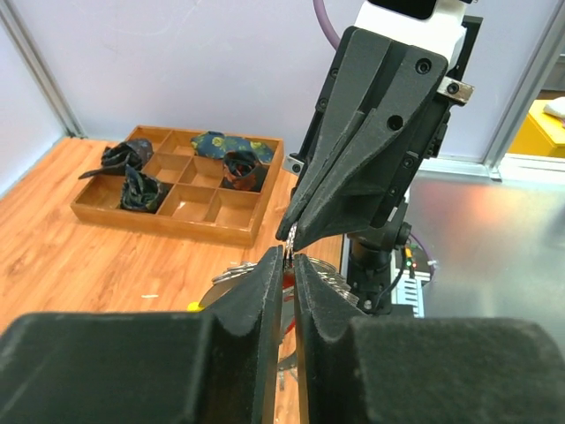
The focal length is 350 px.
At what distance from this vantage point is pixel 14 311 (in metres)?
0.54

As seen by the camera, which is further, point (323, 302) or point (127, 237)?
point (127, 237)

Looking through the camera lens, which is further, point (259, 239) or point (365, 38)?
point (259, 239)

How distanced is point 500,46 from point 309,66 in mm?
340

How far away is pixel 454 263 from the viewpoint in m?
0.58

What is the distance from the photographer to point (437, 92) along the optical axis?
0.19m

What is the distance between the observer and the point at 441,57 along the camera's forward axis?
164 mm

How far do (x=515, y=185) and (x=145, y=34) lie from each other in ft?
2.69

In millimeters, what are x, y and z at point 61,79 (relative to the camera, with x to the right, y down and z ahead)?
(-532, -319, 800)

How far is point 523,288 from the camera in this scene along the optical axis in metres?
0.55

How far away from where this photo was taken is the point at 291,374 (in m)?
0.47

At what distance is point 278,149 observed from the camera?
28.92 inches

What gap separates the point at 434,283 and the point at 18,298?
67.7cm

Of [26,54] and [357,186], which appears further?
[26,54]

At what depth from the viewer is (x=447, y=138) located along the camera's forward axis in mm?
741

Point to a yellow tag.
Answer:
(192, 306)

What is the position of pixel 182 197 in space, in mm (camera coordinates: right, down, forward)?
(-208, -35, 679)

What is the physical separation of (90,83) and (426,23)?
0.84m
